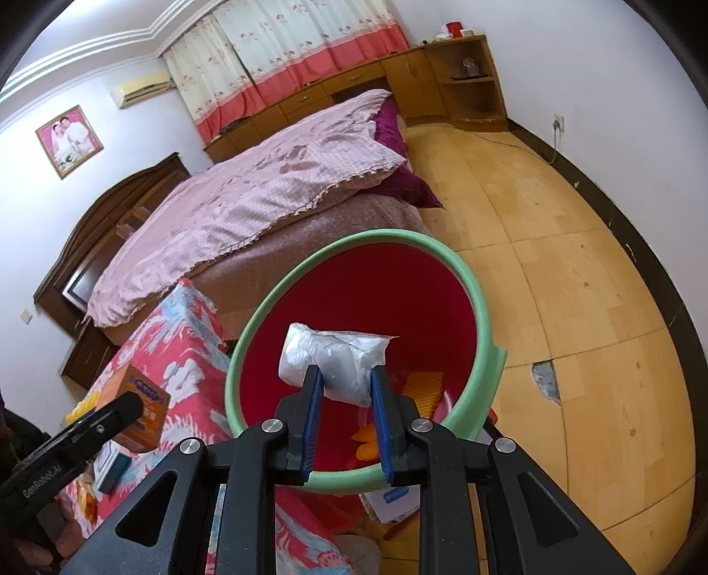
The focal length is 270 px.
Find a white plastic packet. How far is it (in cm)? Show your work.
Location: (345, 356)
Opposite edges: (325, 396), (340, 331)
Size in pixels = √((340 − 325)² + (396 − 331)²) = 67 px
Real size ≈ 3.2 cm
Distance = focal length × real size ÷ size in pixels = 270 × 3.2 ÷ 67 = 12.9 cm
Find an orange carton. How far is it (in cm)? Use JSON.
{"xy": [141, 438], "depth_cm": 12.6}
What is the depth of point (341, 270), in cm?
31.2
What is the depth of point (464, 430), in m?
0.149
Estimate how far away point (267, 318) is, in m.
0.299
